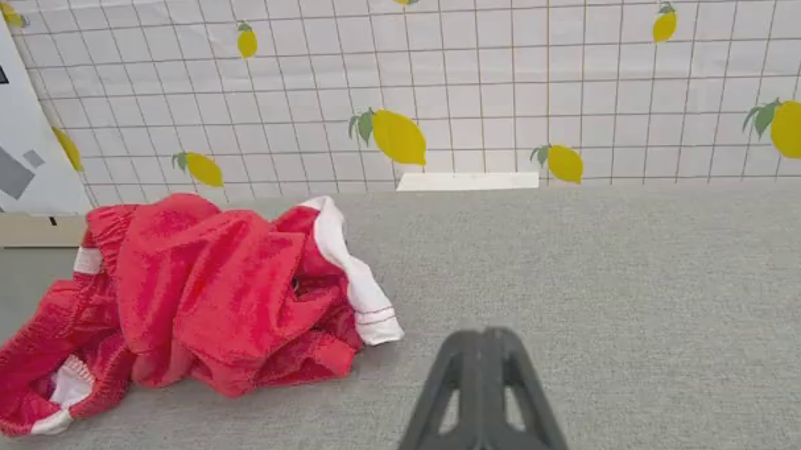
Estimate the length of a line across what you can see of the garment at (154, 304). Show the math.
Physical size ≈ 17.4 cm
Opposite edges: (19, 331), (365, 263)
Size in pixels = √((365 - 19)² + (331 - 263)²) = 353 px
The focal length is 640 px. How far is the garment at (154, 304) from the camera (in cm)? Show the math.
Depth = focal length × physical size / size in pixels = 640 × 17.4 / 353 = 31.5 cm
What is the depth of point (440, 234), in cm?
44.0
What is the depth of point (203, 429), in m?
0.31
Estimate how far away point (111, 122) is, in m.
1.03
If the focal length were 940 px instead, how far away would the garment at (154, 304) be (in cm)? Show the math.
Depth = focal length × physical size / size in pixels = 940 × 17.4 / 353 = 46.3 cm
